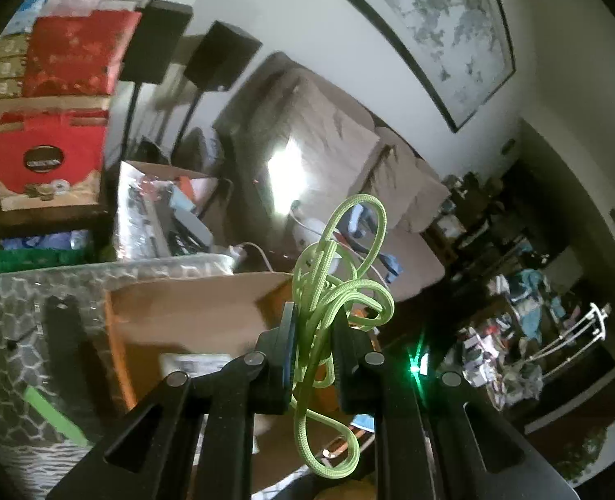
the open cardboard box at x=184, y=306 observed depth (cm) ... 33.0
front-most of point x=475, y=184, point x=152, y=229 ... point x=152, y=229
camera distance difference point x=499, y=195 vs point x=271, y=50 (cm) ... 232.9
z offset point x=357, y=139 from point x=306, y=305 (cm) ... 96.2
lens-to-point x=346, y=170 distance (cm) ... 110.9
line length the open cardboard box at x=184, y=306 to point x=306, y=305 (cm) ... 28.5
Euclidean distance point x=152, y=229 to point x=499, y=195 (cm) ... 437.0
